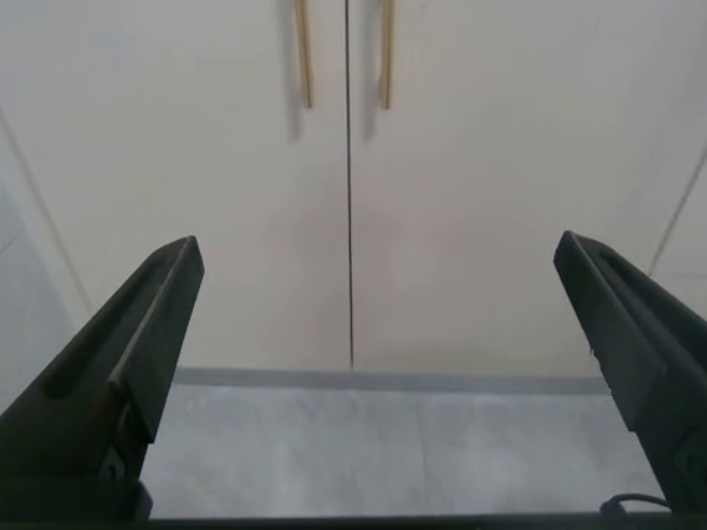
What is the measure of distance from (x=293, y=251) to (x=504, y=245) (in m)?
0.289

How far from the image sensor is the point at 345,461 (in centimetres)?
80.6

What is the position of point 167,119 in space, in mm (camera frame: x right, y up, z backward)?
(-214, 167, -542)

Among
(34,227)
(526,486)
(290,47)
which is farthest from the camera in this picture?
(526,486)

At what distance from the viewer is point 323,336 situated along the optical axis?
2.530ft

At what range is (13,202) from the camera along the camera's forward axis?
603 millimetres

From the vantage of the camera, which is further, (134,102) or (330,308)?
(330,308)

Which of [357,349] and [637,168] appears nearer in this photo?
[637,168]

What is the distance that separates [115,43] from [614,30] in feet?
1.683

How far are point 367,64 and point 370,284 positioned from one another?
1.022 feet

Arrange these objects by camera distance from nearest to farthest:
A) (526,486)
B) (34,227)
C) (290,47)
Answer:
(290,47) < (34,227) < (526,486)

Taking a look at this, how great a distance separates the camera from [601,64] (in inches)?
19.62

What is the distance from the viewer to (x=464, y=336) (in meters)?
0.767

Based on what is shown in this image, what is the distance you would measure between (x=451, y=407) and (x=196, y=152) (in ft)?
2.074

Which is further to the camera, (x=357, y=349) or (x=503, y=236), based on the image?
(x=357, y=349)

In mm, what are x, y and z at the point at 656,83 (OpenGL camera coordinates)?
(326, 196, -509)

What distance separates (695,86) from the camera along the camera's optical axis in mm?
510

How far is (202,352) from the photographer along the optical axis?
0.793 m

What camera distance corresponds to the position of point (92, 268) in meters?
0.676

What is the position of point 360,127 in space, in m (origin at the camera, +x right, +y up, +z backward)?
(0.008, 0.159, -0.548)

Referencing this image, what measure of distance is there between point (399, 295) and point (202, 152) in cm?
34.0

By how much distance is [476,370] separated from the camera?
82.3 centimetres

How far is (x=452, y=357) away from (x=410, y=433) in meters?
0.167
